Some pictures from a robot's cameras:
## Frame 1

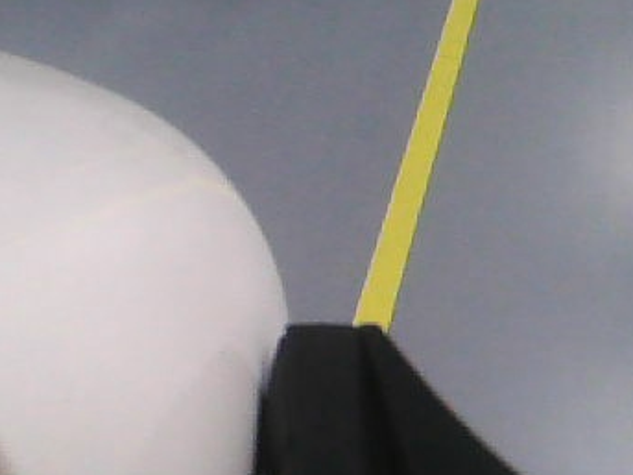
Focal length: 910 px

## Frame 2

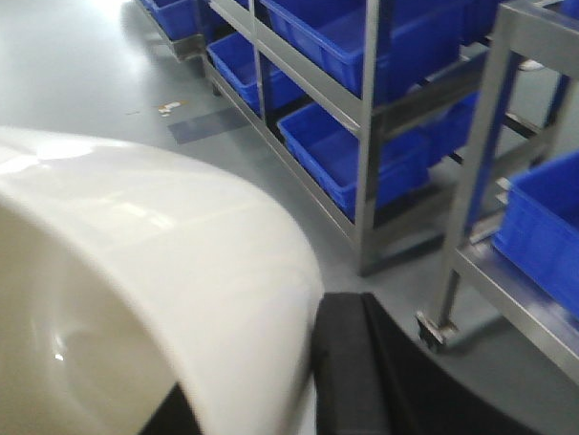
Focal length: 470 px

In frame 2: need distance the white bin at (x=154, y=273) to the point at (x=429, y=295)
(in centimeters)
133.0 centimeters

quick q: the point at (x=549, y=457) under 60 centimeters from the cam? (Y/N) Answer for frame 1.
N

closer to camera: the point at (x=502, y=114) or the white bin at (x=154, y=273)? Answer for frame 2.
The white bin at (x=154, y=273)

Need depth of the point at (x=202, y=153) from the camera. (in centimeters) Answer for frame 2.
187.6 centimeters

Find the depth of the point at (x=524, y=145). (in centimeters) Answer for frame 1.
164.4 centimeters

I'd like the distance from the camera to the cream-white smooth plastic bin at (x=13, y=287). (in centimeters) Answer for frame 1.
8.1 centimeters

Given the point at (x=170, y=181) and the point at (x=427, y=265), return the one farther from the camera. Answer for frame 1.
The point at (x=427, y=265)

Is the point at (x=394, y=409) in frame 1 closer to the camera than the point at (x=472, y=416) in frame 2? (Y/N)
N

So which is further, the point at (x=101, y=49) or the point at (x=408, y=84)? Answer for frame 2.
The point at (x=101, y=49)

